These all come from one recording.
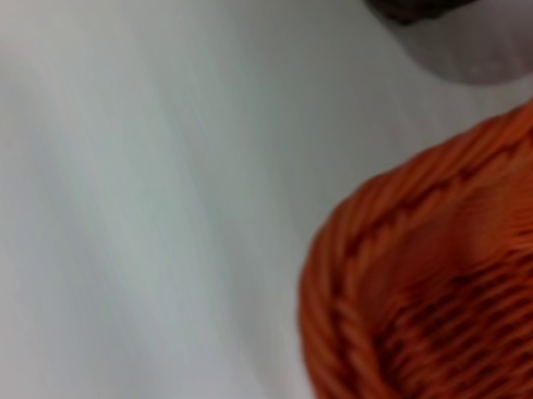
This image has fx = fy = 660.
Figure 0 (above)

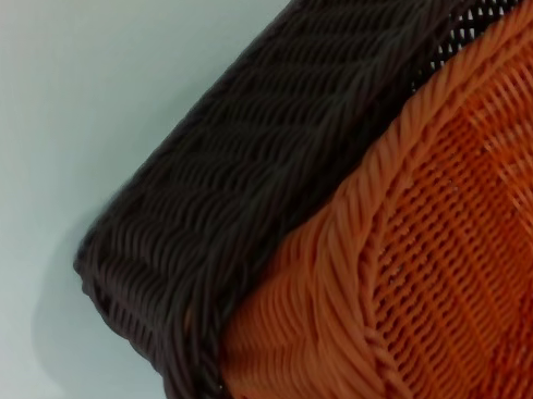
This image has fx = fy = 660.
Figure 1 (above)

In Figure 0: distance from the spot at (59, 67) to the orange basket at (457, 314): 179 mm.
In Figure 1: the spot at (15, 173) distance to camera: 251 mm.
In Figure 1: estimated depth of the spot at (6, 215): 254 mm.
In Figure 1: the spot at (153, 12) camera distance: 279 mm.
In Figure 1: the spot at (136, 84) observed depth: 282 mm.
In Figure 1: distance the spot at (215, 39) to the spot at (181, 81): 27 mm.
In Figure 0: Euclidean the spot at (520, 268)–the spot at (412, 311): 44 mm.
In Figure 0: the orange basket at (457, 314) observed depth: 247 mm.
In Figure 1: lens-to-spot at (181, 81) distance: 298 mm.
